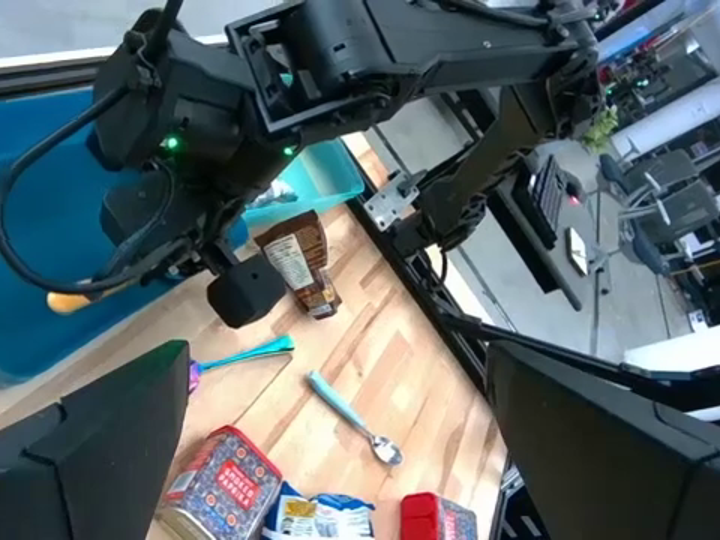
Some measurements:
Q1. you need to point at the handle at (326, 390) - up or down in your camera picture?
A1. down

Q2. How far forward of the tool tip is the handle at (326, 390), along the tool axis? Give it in inches. Just the number.
A2. 14.2

